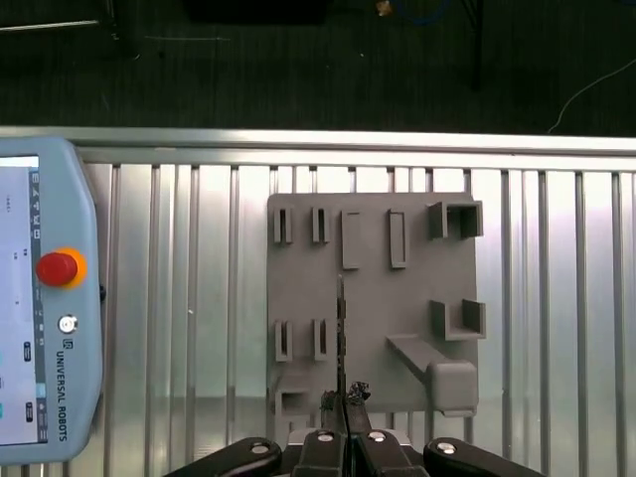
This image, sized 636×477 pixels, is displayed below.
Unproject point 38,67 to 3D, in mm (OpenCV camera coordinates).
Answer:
(-833, -529, 1166)

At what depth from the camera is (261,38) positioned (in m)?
1.183

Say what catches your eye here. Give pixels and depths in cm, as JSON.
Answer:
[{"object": "control pendant", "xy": [50, 329], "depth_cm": 34.8}, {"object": "slatted table", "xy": [200, 299], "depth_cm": 38.9}, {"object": "red button", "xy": [59, 269], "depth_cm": 33.0}, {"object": "grey holder tray", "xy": [407, 288], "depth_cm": 38.9}]

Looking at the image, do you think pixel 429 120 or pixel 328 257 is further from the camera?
pixel 429 120

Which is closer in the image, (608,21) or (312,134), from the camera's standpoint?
(312,134)

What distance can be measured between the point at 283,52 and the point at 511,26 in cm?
71.9

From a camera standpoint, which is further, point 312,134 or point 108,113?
point 108,113

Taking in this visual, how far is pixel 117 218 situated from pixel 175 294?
9.6 centimetres

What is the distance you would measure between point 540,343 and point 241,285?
1.008ft

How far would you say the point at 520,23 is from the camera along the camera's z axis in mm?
1225

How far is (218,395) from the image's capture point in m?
0.387

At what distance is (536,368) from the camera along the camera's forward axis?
39.7 centimetres

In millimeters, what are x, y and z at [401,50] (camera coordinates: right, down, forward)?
(261, -593, 1197)

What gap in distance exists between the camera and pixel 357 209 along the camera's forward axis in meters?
0.388

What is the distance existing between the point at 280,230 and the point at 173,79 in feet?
3.307

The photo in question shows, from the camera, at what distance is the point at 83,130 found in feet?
1.277

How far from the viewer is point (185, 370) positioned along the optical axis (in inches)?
15.24

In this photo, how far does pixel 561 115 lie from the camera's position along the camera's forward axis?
122.0cm
